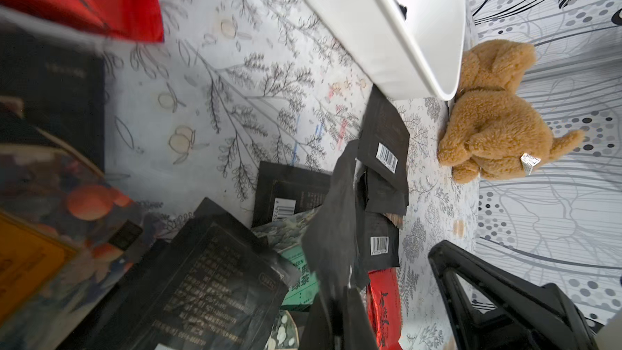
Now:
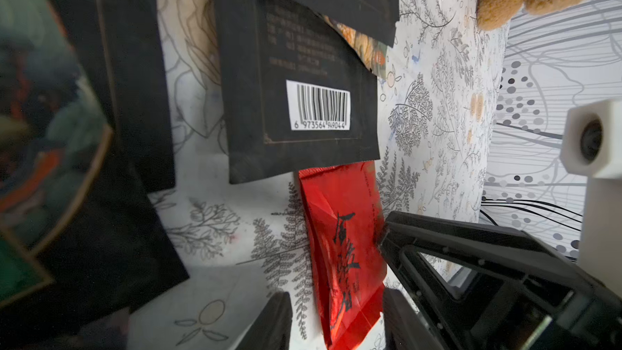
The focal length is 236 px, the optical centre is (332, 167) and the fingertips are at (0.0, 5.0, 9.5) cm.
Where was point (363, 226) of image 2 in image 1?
[391, 301]
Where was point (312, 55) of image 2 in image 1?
[377, 225]
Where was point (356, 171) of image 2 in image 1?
[388, 272]
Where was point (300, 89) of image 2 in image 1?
[373, 239]
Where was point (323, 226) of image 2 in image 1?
[375, 298]
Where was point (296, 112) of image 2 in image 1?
[372, 248]
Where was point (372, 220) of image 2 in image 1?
[395, 298]
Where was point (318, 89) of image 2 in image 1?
[378, 238]
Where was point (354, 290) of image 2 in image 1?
[386, 337]
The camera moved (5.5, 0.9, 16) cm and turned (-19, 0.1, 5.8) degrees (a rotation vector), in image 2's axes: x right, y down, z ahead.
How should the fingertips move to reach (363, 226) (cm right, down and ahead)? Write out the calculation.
Same point in image 1: (391, 301)
Lens distortion: small
Without the rotation = (391, 301) rotated by (19, -0.1, -5.8) degrees = (392, 206)
Disparity in x = 392 - 363 = 29 px
Pixels from centre = 392 - 332 = 60 px
Depth = (focal length * move right - pixels from centre * move ahead) / disparity = (236 * 5.5 - 60 * 16) / 29 = (1298 - 960) / 29 = 338 / 29 = 11.7 cm
Right of the camera ≈ 1.5 cm
Down from the camera ≈ 2.7 cm
From the fingertips = (right, down, depth) - fingertips = (1.5, 2.7, 11.7) - (0.0, 5.0, 9.5) = (1.5, -2.3, 2.2) cm
If I closed now, would that point be between the fingertips? no
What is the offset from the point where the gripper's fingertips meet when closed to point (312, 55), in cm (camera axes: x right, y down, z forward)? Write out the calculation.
Same point in image 1: (377, 225)
Lens distortion: small, but non-square pixels can throw off triangulation
Depth ≈ 8.6 cm
Right of the camera ≈ -0.7 cm
Down from the camera ≈ -3.8 cm
From the fingertips = (right, down, depth) - fingertips = (-0.7, -3.8, 8.6) - (0.0, 5.0, 9.5) = (-0.7, -8.8, -0.9) cm
If I closed now, would that point be between the fingertips? no
